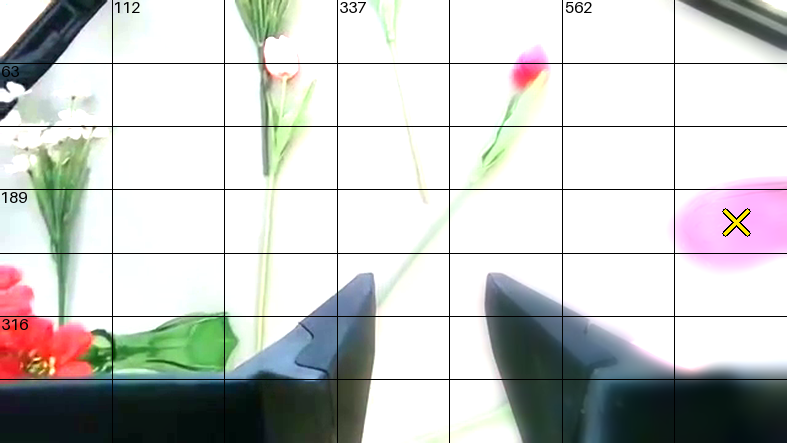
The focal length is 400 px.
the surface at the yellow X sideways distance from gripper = right by 0.228 metres
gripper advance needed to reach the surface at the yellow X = 0.168 metres
